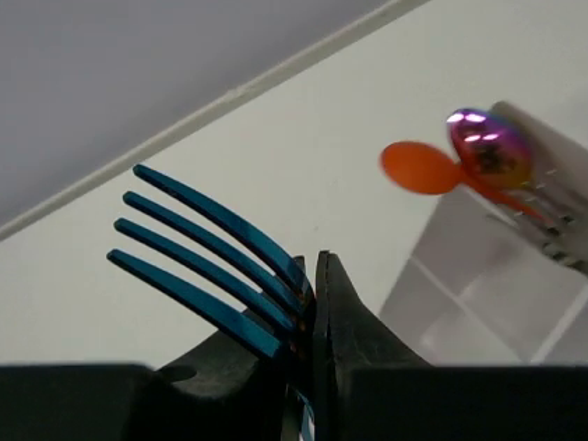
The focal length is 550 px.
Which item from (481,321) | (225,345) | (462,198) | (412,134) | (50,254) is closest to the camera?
(225,345)

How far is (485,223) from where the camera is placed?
0.320 m

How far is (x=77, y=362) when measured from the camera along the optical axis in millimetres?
604

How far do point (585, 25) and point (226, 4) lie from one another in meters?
0.324

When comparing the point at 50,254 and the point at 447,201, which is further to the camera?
the point at 50,254

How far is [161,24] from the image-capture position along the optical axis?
0.544 metres

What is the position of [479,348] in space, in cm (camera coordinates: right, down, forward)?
(12.7, 8.7, 37.2)

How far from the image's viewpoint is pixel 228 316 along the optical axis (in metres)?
0.097

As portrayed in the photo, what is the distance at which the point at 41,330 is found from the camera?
660 millimetres

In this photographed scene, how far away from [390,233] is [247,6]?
10.64 inches

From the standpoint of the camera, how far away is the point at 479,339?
0.374 metres

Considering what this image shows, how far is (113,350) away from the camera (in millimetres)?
578

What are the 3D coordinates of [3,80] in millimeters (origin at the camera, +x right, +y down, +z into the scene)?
(-298, -145, 579)

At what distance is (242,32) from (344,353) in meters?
0.532

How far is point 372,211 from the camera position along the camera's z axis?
0.462 m

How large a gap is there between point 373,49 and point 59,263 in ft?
1.482

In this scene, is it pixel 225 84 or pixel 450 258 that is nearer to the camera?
pixel 450 258

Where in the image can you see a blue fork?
[278, 277]
